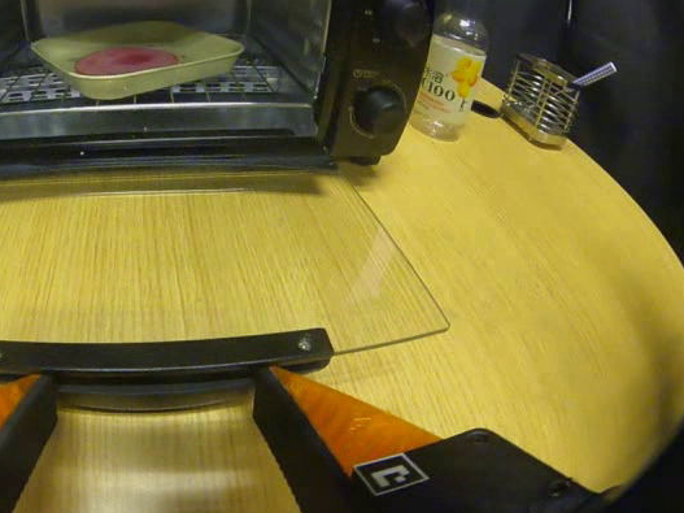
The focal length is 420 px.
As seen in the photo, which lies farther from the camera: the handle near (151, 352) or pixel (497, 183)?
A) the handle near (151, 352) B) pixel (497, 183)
B)
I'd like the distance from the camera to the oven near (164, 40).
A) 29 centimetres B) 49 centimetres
A)
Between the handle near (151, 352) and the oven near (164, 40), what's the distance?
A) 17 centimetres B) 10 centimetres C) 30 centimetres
C)
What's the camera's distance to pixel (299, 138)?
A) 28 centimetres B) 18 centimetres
A)
